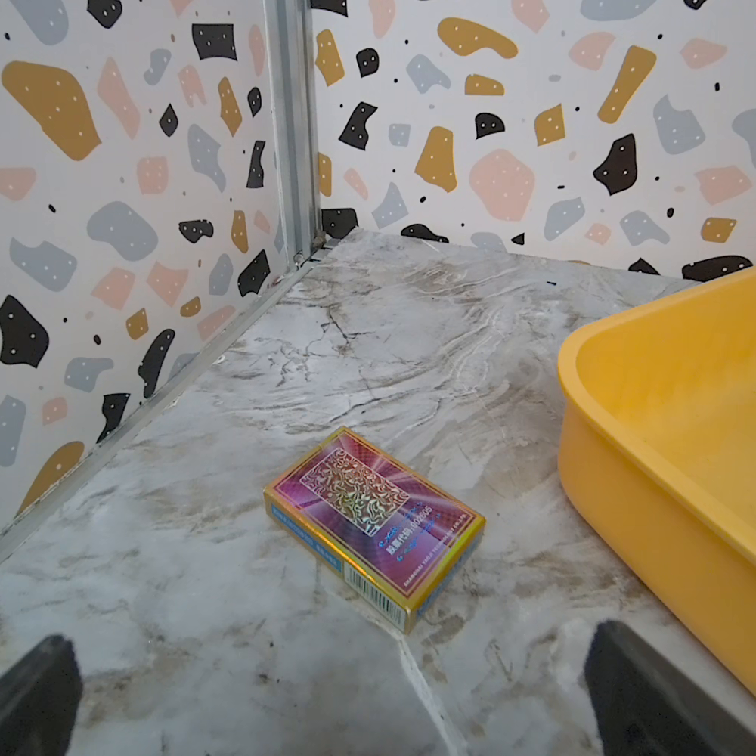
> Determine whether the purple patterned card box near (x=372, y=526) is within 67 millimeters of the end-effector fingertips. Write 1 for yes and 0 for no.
0
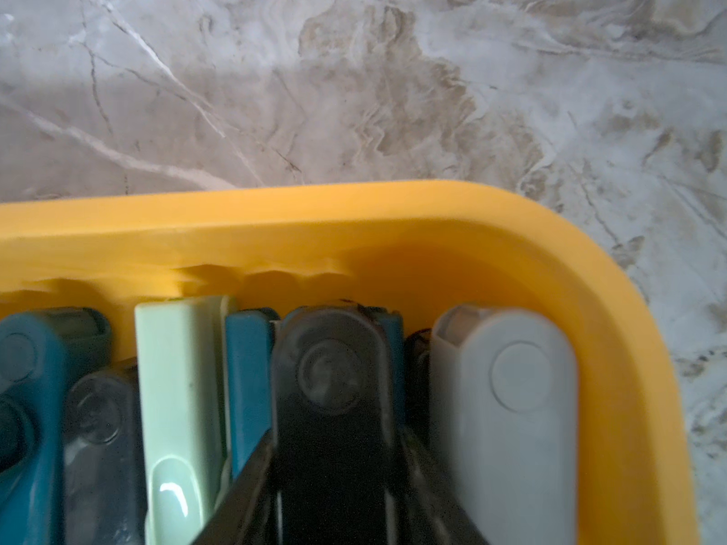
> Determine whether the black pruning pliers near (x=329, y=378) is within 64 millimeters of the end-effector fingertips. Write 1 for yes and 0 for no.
1
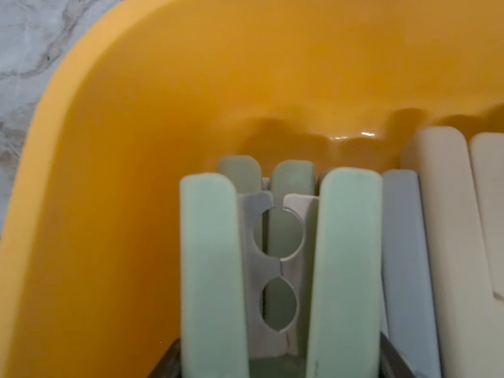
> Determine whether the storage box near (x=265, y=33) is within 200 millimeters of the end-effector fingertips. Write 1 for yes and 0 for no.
1
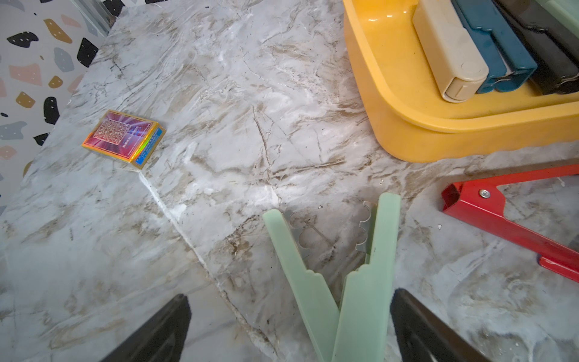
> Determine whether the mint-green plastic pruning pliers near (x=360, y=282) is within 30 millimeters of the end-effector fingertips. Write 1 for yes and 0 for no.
0
